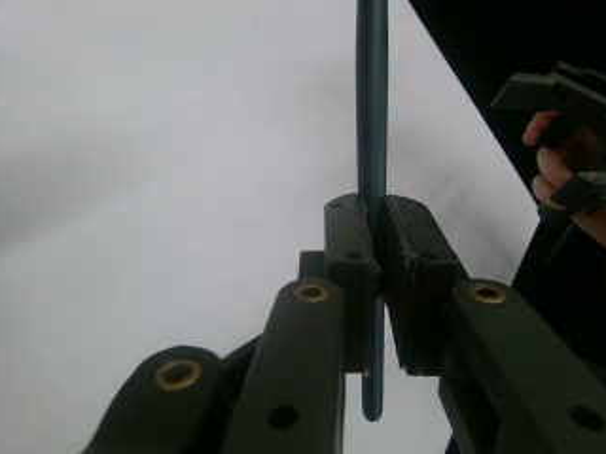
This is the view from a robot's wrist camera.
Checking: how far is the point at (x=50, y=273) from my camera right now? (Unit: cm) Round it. 18 cm
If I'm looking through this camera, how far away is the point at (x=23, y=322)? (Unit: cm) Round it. 17 cm
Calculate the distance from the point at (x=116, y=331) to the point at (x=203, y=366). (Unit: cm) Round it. 14 cm
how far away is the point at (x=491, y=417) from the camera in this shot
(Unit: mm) 65 mm
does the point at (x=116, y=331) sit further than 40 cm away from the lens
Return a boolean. false
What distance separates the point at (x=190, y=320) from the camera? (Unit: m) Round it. 0.21 m
